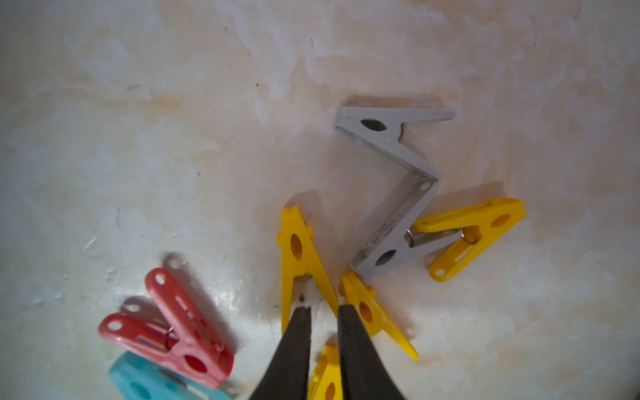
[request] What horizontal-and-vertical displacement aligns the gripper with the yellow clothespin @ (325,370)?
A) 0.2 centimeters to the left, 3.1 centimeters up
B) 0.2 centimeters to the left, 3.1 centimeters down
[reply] B
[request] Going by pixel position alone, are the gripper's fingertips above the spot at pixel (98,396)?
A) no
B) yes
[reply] B
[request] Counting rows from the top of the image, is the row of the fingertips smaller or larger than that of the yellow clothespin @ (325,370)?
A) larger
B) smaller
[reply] B
